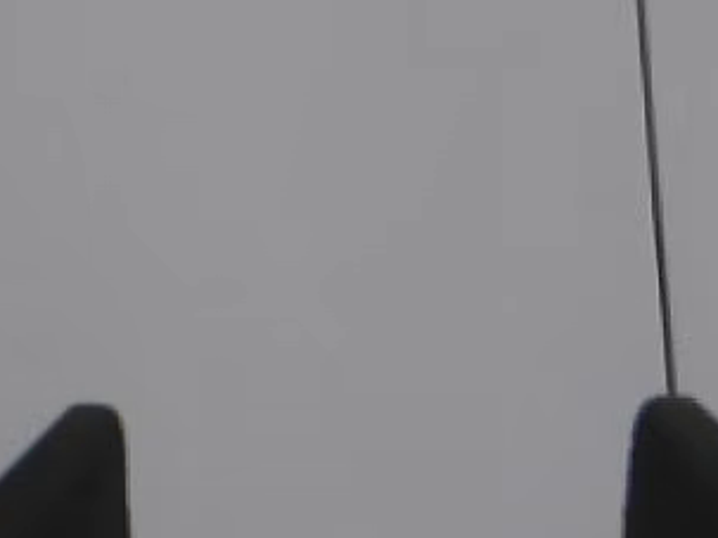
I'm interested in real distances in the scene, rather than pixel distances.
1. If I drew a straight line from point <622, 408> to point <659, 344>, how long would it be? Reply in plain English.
That's roughly 30 millimetres.
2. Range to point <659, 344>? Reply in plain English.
It's about 468 millimetres away.
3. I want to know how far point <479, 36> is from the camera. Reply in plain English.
425 millimetres.
